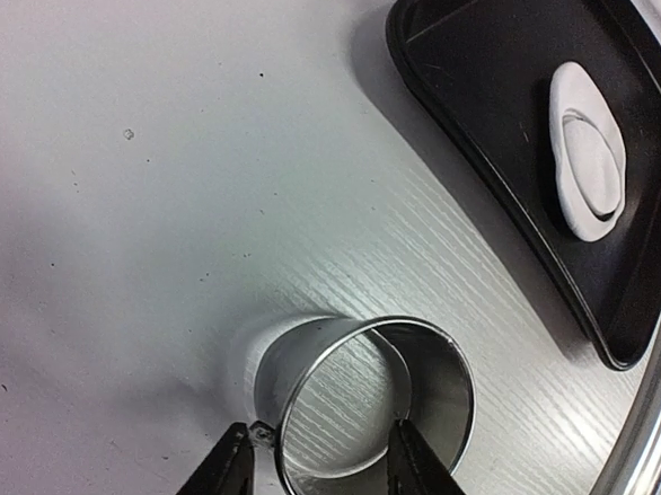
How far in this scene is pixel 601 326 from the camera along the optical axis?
0.639ft

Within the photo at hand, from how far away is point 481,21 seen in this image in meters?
0.20

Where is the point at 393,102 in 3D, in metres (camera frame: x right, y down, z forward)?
(0.029, -0.067, 0.166)

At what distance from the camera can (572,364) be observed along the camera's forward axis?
0.606 feet

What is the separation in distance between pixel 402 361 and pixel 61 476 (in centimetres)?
14.3

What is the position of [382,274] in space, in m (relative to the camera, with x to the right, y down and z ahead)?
(0.021, 0.011, 0.154)

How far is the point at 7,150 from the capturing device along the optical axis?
11.2 centimetres

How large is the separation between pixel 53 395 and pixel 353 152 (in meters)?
0.15

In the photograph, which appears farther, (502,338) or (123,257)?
(502,338)

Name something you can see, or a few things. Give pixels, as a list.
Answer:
- steel ring (367, 407)

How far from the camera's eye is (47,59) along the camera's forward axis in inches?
4.73

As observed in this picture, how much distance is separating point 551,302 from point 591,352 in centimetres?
5.3

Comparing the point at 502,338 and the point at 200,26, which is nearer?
the point at 200,26

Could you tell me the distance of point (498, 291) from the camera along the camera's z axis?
172mm

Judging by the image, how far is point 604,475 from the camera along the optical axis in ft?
0.62

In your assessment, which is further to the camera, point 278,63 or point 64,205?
point 278,63

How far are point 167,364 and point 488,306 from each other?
141mm

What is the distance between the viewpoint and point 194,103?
13.9cm
